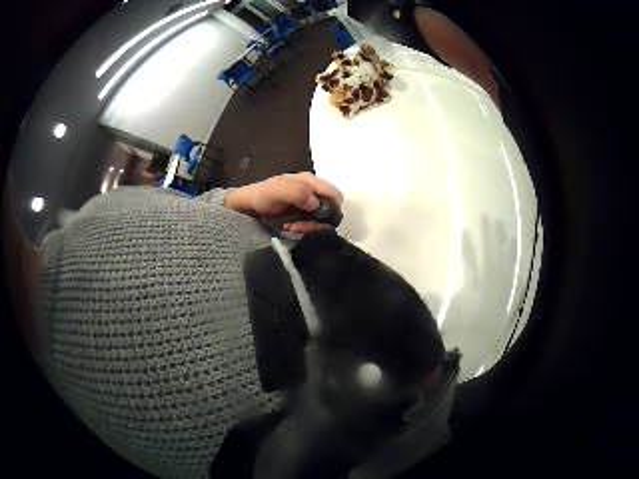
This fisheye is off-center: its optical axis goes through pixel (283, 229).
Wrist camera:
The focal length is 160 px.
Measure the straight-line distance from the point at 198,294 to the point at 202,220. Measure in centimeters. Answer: 8.7 centimeters
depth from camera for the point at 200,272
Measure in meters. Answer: 0.131 meters
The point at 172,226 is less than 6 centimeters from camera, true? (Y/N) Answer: N
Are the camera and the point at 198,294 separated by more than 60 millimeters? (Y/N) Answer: Y
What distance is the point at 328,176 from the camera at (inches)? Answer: 10.0 inches
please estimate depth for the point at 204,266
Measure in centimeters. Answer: 13.6 centimeters
